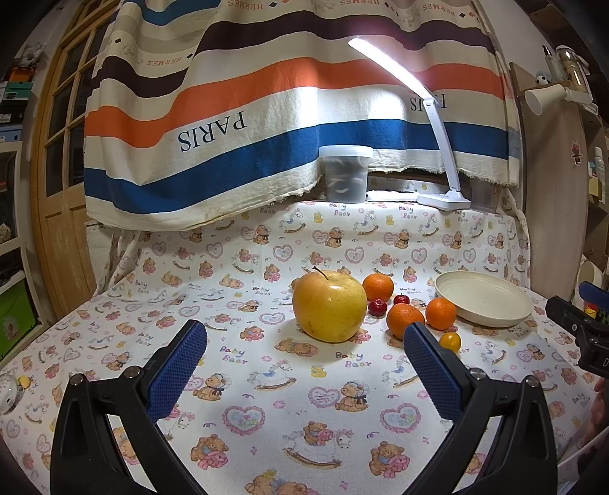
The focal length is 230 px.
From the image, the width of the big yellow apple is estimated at 8 centimeters.
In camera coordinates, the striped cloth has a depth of 32 centimeters.
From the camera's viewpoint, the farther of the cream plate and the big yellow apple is the cream plate.
